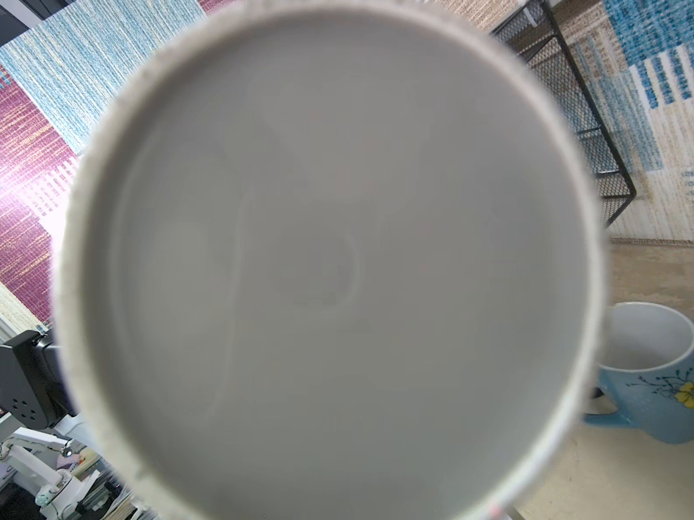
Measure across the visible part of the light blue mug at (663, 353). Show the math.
True size ~ 11.0 cm
Edges: (645, 431), (674, 310)
Apparent size = sqrt((674 - 645)**2 + (431 - 310)**2) = 124 px
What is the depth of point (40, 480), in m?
1.037
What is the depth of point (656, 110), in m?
0.381
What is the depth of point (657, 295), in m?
0.386
